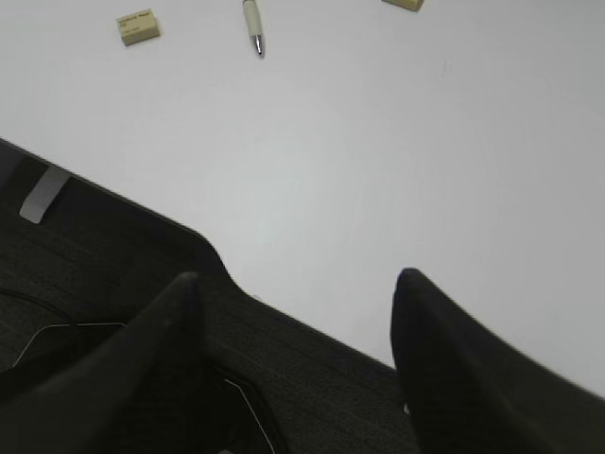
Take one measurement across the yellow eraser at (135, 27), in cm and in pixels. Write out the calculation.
True span: about 3.1 cm
Edge pixels: (120, 32), (156, 21)
Span in the image = sqrt((156 - 120)^2 + (32 - 21)^2) = 38 px
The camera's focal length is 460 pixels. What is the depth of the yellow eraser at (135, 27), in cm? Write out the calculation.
Depth = focal length * true span / span in the image = 460 * 3.1 / 38 = 37.5 cm
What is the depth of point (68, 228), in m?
1.14
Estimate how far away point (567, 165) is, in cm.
34.7
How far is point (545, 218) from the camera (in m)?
0.33
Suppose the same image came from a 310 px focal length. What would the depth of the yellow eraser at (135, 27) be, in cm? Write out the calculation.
Depth = focal length * true span / span in the image = 310 * 3.1 / 38 = 25.3 cm
